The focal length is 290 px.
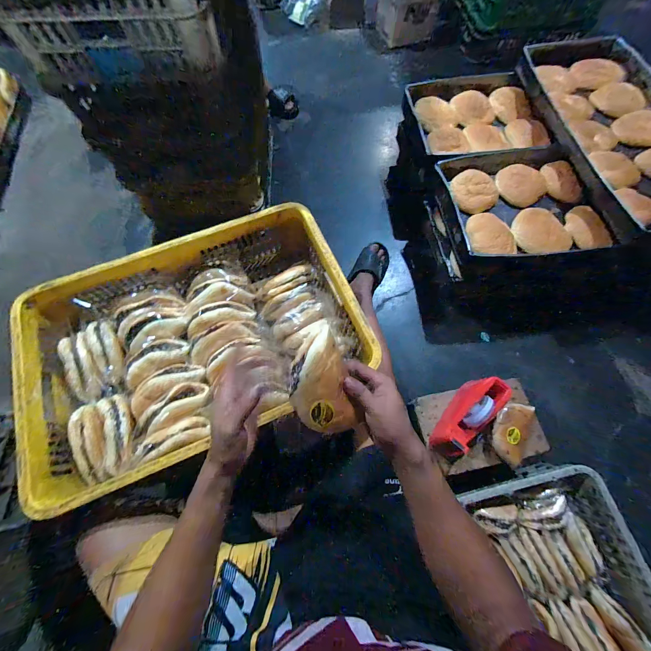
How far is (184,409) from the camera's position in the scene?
546 millimetres

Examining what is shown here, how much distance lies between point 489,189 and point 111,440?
1177mm

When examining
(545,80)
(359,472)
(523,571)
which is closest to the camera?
(359,472)

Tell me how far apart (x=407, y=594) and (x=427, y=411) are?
401 millimetres

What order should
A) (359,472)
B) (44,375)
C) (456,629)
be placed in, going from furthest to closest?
(44,375)
(359,472)
(456,629)

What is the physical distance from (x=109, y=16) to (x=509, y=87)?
1.197 metres

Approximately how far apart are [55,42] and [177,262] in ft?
1.514

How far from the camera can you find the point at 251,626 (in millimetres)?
407

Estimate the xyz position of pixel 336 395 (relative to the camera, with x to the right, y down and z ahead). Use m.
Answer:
(0.013, 0.086, 0.358)

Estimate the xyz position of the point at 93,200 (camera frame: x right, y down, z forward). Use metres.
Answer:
(-1.043, -0.561, 1.304)

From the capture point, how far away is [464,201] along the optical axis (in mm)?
925

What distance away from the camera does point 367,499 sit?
471mm

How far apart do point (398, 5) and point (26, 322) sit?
6.618ft

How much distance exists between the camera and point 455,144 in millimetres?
957

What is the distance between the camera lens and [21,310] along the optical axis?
1.800ft

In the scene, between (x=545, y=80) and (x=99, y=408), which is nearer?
(x=99, y=408)

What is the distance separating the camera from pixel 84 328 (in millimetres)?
618

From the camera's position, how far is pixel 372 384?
0.394m

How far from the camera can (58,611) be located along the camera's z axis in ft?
2.101

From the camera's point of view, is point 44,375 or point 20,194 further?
point 20,194

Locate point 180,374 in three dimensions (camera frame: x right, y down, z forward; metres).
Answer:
(-0.300, 0.101, 0.600)

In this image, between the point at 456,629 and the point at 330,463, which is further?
the point at 330,463

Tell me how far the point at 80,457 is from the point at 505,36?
2180mm
